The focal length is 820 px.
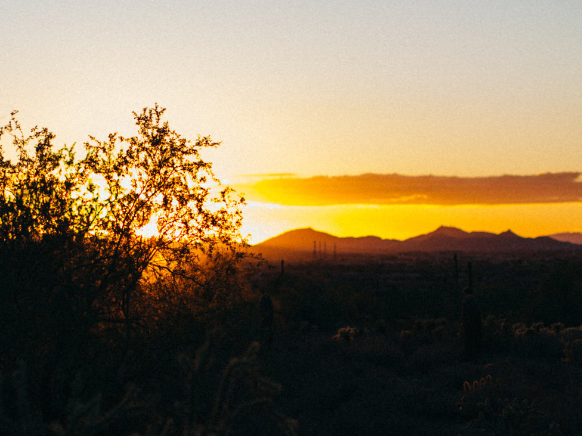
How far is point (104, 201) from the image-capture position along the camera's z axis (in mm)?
12091

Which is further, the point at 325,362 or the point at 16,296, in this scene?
the point at 325,362

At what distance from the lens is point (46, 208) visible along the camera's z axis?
1139cm

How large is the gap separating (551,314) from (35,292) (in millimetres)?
24216

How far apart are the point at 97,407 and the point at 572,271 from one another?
3298cm

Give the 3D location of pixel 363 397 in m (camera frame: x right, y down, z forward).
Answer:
(1.27, 3.33, 15.83)

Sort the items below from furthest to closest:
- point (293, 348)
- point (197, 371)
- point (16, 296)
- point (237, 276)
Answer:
point (293, 348) → point (237, 276) → point (16, 296) → point (197, 371)

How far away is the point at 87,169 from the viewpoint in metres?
12.1

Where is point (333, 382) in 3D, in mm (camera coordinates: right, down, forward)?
(765, 3247, 16767)

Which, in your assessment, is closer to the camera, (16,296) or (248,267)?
(16,296)

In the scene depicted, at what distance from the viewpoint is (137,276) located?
12.3 m

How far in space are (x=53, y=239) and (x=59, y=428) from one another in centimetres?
789

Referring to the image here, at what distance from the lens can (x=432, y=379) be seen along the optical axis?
18288mm

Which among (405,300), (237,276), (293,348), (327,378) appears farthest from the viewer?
(405,300)

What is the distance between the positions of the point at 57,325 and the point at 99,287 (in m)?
0.92

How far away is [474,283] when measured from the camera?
51.6m

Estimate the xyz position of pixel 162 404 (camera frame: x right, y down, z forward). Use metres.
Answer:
(-2.02, 2.92, 12.76)

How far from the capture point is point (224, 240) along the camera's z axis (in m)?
12.9

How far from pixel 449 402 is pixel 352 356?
606cm

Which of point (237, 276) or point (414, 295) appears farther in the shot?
point (414, 295)

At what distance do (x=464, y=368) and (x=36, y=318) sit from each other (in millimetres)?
10931

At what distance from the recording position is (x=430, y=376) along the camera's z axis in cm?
1884

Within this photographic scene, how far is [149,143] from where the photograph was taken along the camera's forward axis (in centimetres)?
1255
